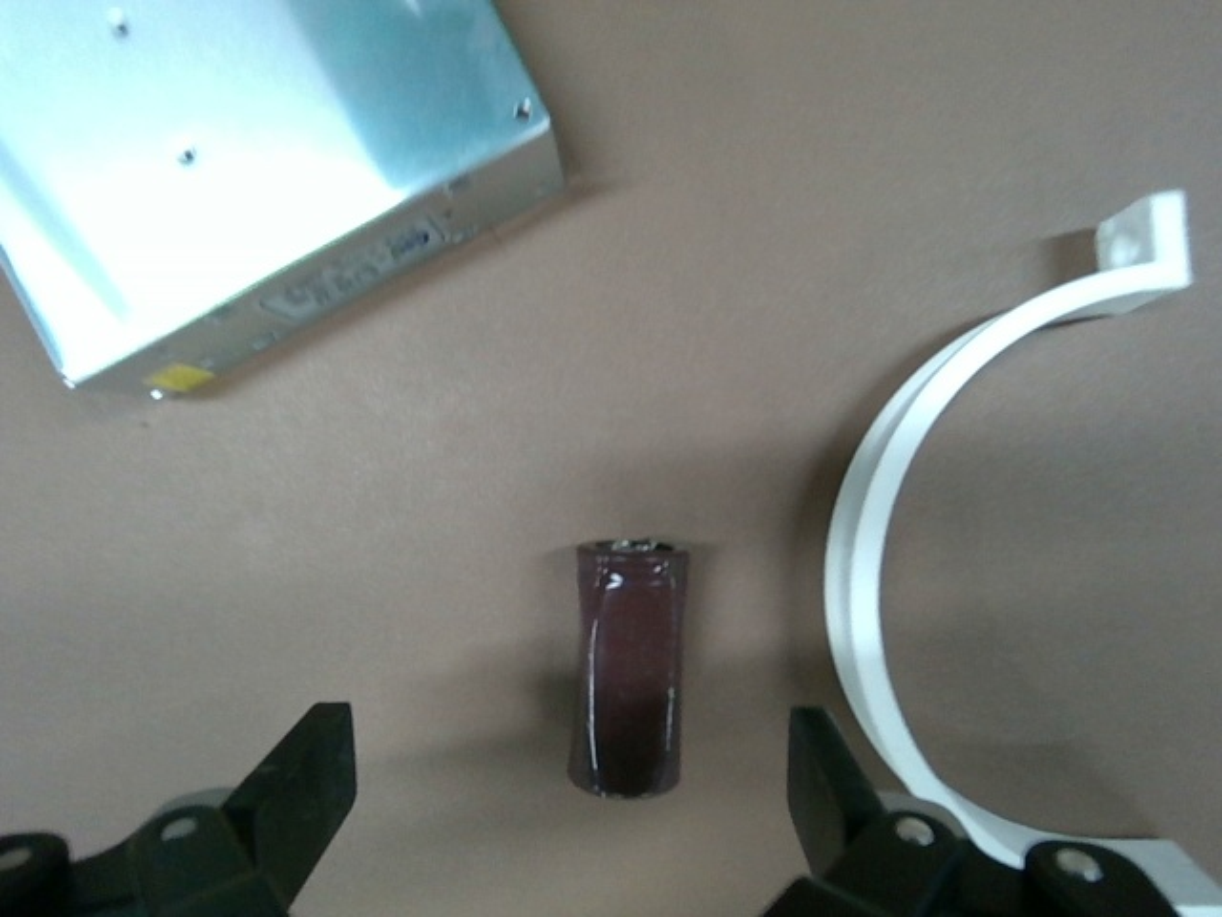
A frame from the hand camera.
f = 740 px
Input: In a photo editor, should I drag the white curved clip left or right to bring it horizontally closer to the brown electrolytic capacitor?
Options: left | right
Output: left
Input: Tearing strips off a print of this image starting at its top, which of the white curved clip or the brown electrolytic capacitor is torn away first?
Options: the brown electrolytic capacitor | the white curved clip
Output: the white curved clip
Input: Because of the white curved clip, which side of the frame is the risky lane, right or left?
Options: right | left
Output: right
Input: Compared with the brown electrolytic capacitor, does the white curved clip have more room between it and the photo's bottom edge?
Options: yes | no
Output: yes
